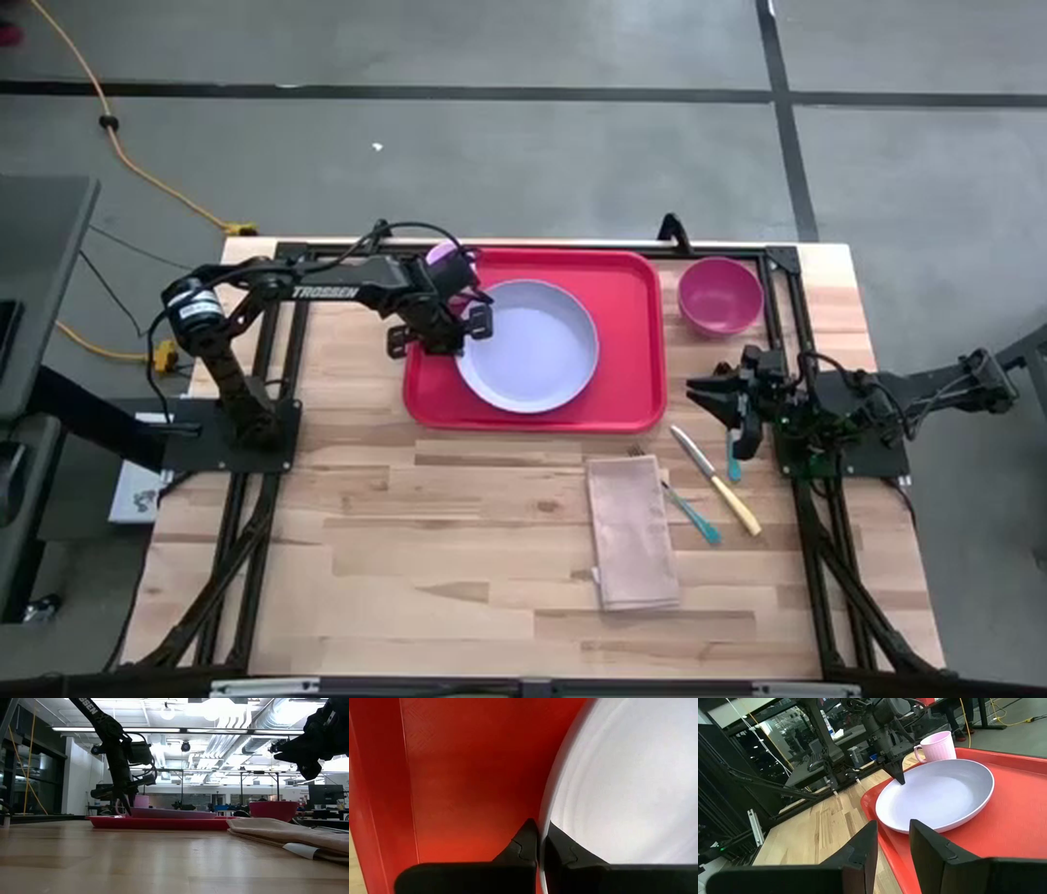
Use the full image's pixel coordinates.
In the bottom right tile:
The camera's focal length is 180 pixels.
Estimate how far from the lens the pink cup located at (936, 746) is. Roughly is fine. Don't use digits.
forty-eight centimetres
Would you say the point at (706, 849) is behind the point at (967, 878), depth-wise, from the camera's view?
yes
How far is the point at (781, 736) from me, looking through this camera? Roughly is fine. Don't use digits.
three hundred sixty-three centimetres
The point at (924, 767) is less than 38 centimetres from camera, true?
no
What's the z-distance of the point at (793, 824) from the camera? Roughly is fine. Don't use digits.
sixty-seven centimetres
